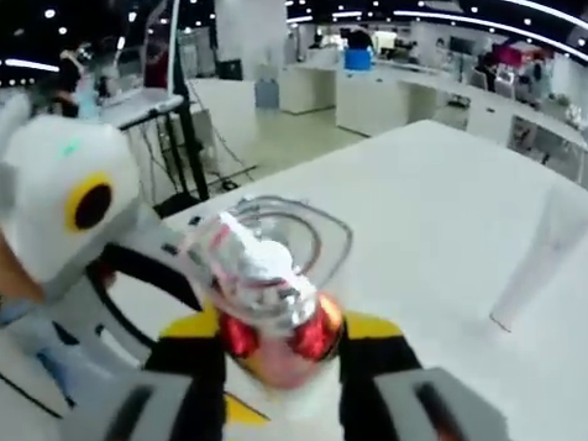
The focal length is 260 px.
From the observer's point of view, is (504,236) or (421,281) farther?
(504,236)

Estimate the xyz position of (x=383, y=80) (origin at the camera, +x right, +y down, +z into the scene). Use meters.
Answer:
(0.897, -1.346, 2.161)

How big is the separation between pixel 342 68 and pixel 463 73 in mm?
3274

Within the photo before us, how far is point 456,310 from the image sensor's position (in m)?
0.255

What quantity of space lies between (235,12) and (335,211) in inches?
176.93

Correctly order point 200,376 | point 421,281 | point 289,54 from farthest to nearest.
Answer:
point 289,54
point 421,281
point 200,376

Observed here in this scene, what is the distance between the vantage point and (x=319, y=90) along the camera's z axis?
342.3cm

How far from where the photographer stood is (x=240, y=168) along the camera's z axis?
2082 mm

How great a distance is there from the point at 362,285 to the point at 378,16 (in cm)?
667.2

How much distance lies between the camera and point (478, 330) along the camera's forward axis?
0.742 feet

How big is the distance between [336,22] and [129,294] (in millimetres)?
6225

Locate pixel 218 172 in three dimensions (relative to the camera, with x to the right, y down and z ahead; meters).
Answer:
(-0.605, -0.380, 1.975)

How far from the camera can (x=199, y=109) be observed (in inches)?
64.38

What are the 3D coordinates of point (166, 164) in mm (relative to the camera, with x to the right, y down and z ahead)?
(-923, -390, 1676)

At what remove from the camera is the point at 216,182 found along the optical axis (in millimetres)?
1971

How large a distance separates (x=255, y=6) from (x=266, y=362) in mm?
4802

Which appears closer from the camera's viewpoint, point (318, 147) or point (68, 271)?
point (68, 271)

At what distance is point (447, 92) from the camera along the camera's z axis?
1.693 metres

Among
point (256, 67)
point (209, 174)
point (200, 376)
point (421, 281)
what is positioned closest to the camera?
point (200, 376)

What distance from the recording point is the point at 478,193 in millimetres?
450

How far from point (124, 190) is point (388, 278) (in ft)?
0.983

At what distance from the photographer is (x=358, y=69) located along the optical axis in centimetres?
247.2

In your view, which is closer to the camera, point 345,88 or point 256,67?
point 345,88
